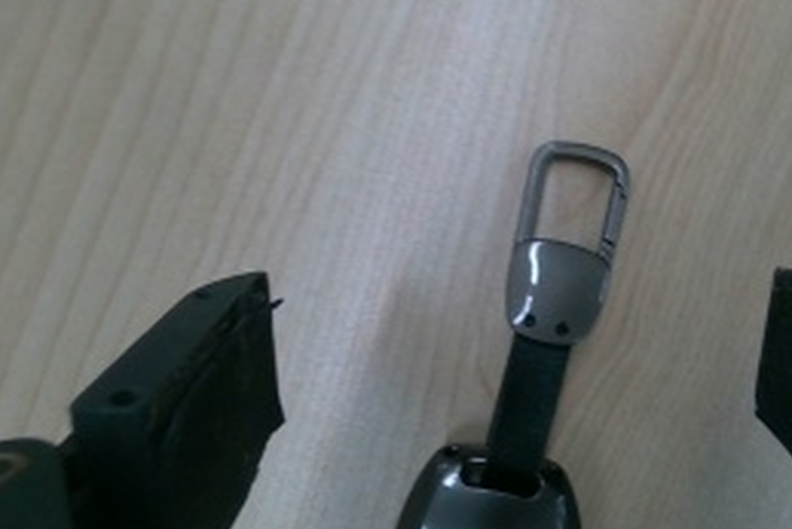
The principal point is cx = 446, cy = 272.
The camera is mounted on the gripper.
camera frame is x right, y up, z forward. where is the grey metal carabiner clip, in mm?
23, -5, 137
